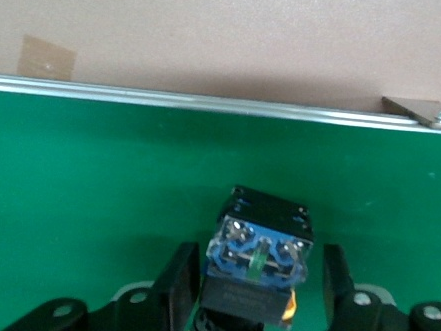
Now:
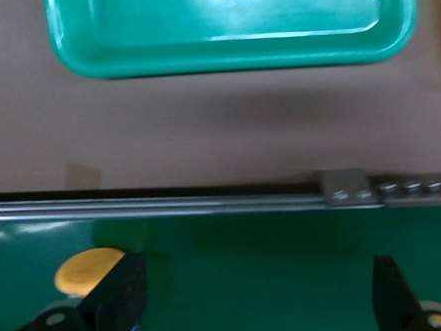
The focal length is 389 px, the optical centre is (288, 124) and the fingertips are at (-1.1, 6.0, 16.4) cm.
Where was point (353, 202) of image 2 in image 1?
out of view
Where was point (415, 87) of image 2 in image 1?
out of view
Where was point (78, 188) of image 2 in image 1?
[37, 75]
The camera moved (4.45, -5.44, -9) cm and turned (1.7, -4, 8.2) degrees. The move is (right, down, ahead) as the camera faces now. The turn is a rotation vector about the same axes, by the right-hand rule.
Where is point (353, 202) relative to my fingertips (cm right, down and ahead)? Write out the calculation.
In image 1: out of view, so can't triangulate
Estimated depth ≈ 24.3 cm
Right of the camera = (x - centre x) * depth / focal length = (353 - 288) * 24.3 / 389 = 4.1 cm
Down from the camera = (y - centre y) * depth / focal length = (202 - 124) * 24.3 / 389 = 4.9 cm
From the fingertips = (right, down, depth) - fingertips = (4.1, 4.9, 24.3) - (-1.1, 6.0, 16.4) = (5.2, -1.1, 7.9) cm
Between the fingers? no
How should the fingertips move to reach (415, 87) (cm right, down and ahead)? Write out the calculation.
In image 1: out of view, so can't triangulate
Estimated depth ≈ 29.1 cm
Right of the camera = (x - centre x) * depth / focal length = (415 - 288) * 29.1 / 389 = 9.5 cm
Down from the camera = (y - centre y) * depth / focal length = (87 - 124) * 29.1 / 389 = -2.8 cm
From the fingertips = (right, down, depth) - fingertips = (9.5, -2.8, 29.1) - (-1.1, 6.0, 16.4) = (10.6, -8.8, 12.7) cm
Between the fingers? no
